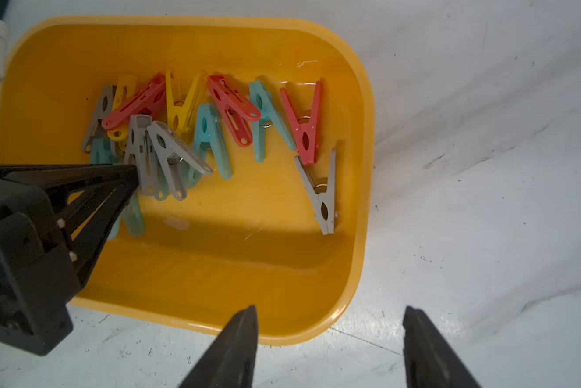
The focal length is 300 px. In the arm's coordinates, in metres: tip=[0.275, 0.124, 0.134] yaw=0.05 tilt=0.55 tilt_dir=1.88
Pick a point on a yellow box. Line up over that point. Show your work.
Yellow box: at (231, 248)
Going straight down, the gripper lands at: (351, 271)
Offset right in the image ≈ -0.099 m
Offset up in the image ≈ -0.007 m (measured parallel to the ground, though from here the point appears above the landing spot)
Image right, in the arm's axes = (cos(yaw), sin(yaw)) = (cos(0.05), sin(0.05)) = (0.999, 0.050)
Image up, in the arm's axes = (-sin(yaw), cos(yaw)) = (-0.050, 0.999)
Move = offset right * image right + offset up * image up = -0.099 * (0.999, 0.050) + (-0.007) * (-0.050, 0.999) = (-0.099, -0.012) m
Goal = tip + move = (0.275, 0.124) + (-0.099, -0.012) = (0.176, 0.112) m
Distance to move = sqrt((-0.099)^2 + (-0.012)^2) = 0.100 m
Already lined up (within 0.02 m)? 0.100 >= 0.02, so no
